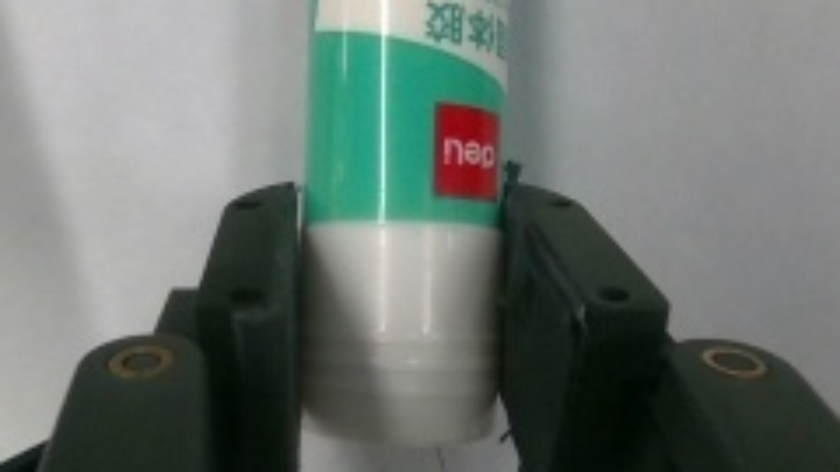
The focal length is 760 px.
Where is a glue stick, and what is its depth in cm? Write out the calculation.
Position in the image: (400, 239)
Endpoints: (309, 171), (498, 175)
Size in the image = √((498 - 309)² + (175 - 171)²) = 189 px
True size ≈ 2.2 cm
Depth = focal length · true size / size in the image = 760 · 2.2 / 189 = 8.8 cm
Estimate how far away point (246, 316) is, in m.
0.07
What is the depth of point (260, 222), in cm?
9.0
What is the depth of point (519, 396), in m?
0.09
